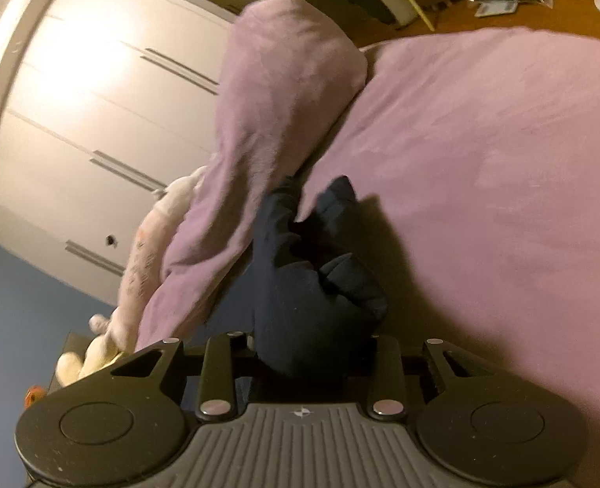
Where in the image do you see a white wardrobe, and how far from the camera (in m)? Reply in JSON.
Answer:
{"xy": [82, 124], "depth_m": 1.515}

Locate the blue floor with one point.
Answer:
(16, 309)

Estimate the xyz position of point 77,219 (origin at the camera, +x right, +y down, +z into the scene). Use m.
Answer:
(-1.728, -0.206, 1.795)

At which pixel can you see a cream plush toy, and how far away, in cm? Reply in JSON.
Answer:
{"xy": [141, 261], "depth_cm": 68.6}

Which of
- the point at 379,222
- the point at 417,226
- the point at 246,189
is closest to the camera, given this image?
the point at 417,226

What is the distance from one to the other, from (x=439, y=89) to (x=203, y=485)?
357 millimetres

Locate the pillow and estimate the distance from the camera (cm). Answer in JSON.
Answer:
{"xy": [275, 124], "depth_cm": 42.1}

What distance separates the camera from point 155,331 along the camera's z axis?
0.641m

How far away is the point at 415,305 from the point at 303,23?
46.4 cm

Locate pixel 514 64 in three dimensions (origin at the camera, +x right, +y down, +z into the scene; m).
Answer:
(0.201, -0.172, 0.181)

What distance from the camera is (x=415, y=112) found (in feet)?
0.946

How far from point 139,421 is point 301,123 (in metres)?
0.439

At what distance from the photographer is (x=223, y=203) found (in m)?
0.487

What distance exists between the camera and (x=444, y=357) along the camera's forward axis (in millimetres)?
75

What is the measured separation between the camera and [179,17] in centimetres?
137.2

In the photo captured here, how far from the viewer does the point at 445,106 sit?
248mm

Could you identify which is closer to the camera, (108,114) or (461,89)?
(461,89)

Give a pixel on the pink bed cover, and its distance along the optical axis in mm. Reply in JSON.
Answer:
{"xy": [495, 163], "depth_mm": 181}

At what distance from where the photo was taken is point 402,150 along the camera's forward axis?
0.286m

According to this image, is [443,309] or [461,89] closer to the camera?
[443,309]

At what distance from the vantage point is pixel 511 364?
0.124 m

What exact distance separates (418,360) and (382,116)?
0.336 meters
